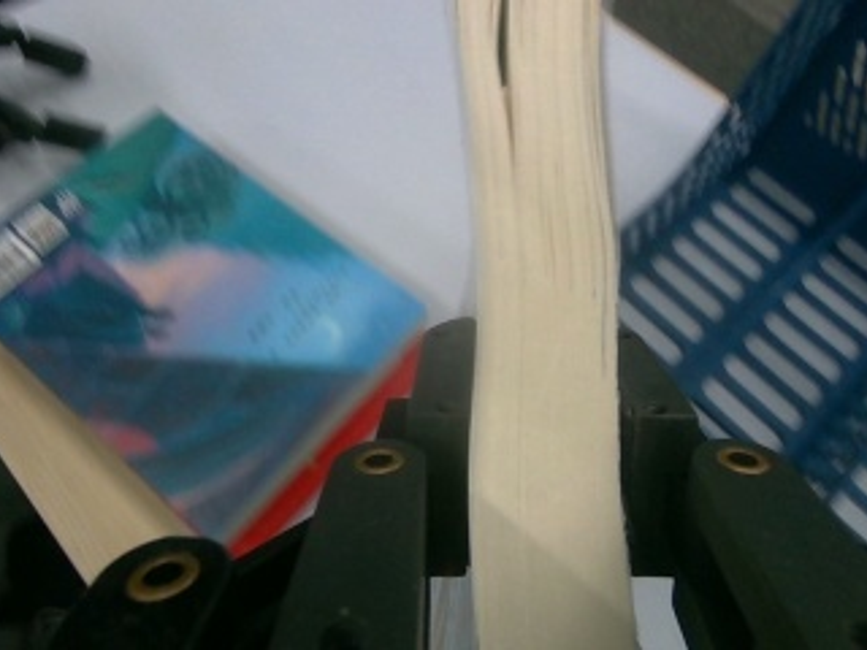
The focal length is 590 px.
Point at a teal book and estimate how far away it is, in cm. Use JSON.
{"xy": [215, 331], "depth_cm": 33.3}
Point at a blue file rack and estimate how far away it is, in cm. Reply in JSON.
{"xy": [833, 291], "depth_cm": 41.0}
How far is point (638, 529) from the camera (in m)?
0.080
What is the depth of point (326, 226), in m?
0.418
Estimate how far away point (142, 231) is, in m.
0.356
